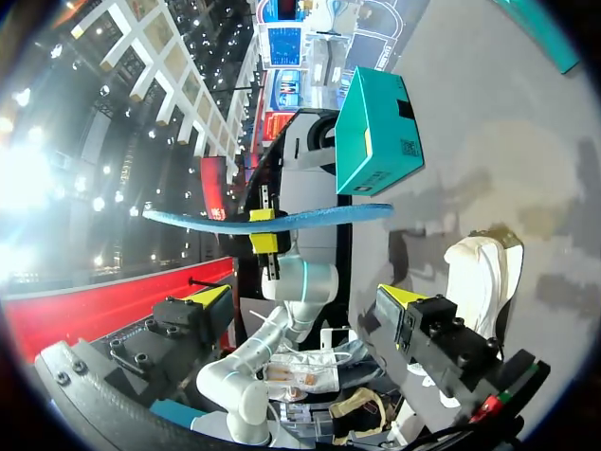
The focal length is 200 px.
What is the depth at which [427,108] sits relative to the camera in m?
0.34

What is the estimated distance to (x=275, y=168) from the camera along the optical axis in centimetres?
279.1

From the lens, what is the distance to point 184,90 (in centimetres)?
459.3

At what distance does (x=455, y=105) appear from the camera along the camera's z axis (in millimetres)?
246

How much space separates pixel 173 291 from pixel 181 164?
162.25 inches

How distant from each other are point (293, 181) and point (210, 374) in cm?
257.1

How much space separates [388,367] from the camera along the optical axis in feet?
1.55

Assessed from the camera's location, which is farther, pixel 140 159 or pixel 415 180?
pixel 140 159

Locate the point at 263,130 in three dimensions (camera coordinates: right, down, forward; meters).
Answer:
(-1.422, -3.556, 6.863)

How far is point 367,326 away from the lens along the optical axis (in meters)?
0.70

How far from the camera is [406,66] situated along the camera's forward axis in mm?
375

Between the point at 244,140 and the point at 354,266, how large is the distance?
7271mm

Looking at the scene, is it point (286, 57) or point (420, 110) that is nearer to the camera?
point (420, 110)

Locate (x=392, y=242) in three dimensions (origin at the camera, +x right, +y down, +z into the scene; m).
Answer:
(0.280, 0.052, 0.565)

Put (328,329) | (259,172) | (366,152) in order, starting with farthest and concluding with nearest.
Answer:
(259,172) > (328,329) > (366,152)

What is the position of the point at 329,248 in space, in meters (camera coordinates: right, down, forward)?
(0.395, 0.319, 2.733)

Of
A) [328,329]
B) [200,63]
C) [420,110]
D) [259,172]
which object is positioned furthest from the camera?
[200,63]

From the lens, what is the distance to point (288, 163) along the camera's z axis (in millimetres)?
2761

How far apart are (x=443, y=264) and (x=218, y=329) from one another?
16.05 inches

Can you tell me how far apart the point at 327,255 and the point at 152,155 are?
545.7cm

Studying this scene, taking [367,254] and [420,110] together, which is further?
[367,254]

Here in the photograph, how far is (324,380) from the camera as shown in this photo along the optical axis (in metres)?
1.17

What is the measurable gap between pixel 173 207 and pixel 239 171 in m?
2.64
